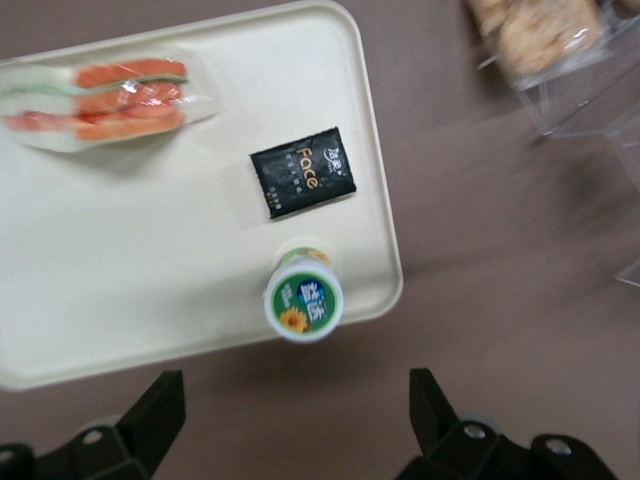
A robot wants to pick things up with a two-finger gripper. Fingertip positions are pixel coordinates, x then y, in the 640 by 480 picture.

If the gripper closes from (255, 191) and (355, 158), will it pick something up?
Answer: Yes

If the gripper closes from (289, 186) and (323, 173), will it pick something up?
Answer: No

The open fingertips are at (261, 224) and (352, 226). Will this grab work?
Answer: No

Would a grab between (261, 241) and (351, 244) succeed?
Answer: No

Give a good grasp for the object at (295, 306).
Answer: [[254, 290], [354, 293]]

